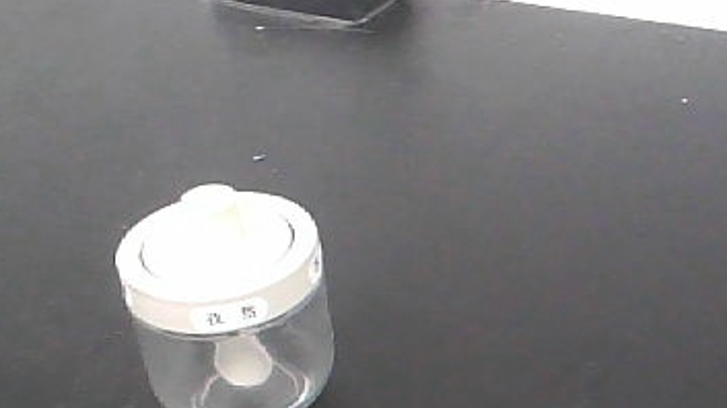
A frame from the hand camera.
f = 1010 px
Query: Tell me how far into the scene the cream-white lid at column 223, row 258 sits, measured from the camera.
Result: 40.1 centimeters
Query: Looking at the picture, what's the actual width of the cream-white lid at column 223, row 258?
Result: 7.8 centimeters
